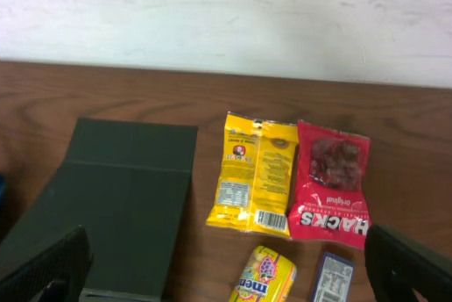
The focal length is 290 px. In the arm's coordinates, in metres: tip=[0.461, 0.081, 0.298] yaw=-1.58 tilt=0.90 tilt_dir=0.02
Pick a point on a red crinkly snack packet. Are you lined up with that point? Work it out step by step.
Red crinkly snack packet: at (328, 215)
Going straight down, the gripper lands at: (230, 276)
Offset right in the image ≈ 0.130 m
Offset up in the image ≈ 0.074 m
Image right, in the arm's axes = (cos(yaw), sin(yaw)) = (cos(-1.58), sin(-1.58)) = (-0.009, -1.000)
Image up, in the arm's axes = (-sin(yaw), cos(yaw)) = (1.000, -0.009)
Move = offset right × image right + offset up × image up = 0.130 × (-0.009, -1.000) + 0.074 × (1.000, -0.009) = (0.073, -0.131) m
New position = tip + move = (0.461, 0.081) + (0.073, -0.131) = (0.534, -0.050) m
Length of the move = √(0.073² + (-0.131)²) = 0.150 m
Lined up (within 0.02 m)? 0.150 ≥ 0.02, so no
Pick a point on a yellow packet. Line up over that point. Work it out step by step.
Yellow packet: at (261, 140)
Going straight down, the gripper lands at: (230, 276)
Offset right in the image ≈ 0.046 m
Offset up in the image ≈ 0.183 m
Image right, in the arm's axes = (cos(yaw), sin(yaw)) = (cos(-1.58), sin(-1.58)) = (-0.009, -1.000)
Image up, in the arm's axes = (-sin(yaw), cos(yaw)) = (1.000, -0.009)
Move = offset right × image right + offset up × image up = 0.046 × (-0.009, -1.000) + 0.183 × (1.000, -0.009) = (0.183, -0.048) m
New position = tip + move = (0.461, 0.081) + (0.183, -0.048) = (0.644, 0.033) m
Length of the move = √(0.183² + (-0.048)²) = 0.189 m
Lined up before the move (within 0.02 m)? 0.189 ≥ 0.02, so no
